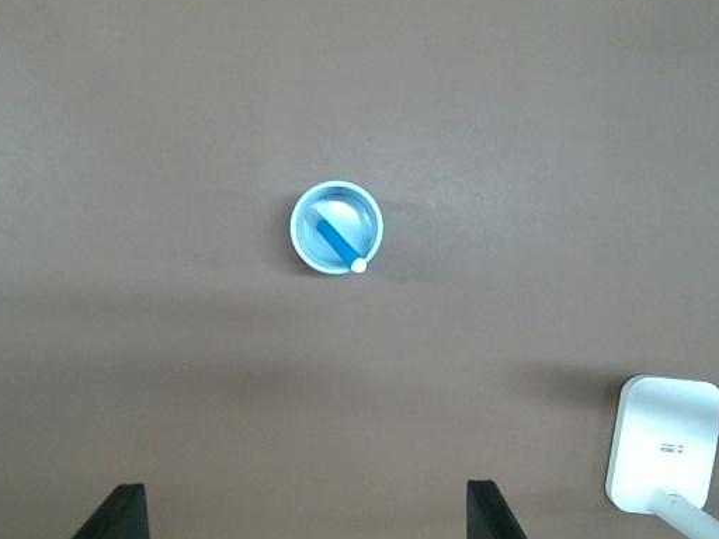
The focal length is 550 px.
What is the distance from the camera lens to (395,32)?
2.018ft

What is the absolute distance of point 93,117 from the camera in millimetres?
604

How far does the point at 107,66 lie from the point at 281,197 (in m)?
0.240

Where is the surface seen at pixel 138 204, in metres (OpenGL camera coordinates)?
(-0.251, 0.074, -0.612)

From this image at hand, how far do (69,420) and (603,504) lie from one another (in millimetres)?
655

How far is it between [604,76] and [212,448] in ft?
2.050

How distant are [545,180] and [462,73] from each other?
0.153 meters

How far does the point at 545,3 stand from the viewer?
621 millimetres

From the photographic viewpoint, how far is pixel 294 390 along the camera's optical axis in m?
0.634

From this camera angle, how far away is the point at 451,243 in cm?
63.3

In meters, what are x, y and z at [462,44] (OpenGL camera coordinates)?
(0.114, 0.251, -0.619)

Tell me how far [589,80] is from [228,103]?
0.407m

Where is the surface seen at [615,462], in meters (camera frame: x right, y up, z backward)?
(0.306, -0.231, -0.644)

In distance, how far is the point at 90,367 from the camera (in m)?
0.620

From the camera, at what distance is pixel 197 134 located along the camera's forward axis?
61.1 centimetres

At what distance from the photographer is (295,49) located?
0.611 m

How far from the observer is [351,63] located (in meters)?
0.615

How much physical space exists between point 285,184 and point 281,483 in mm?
355
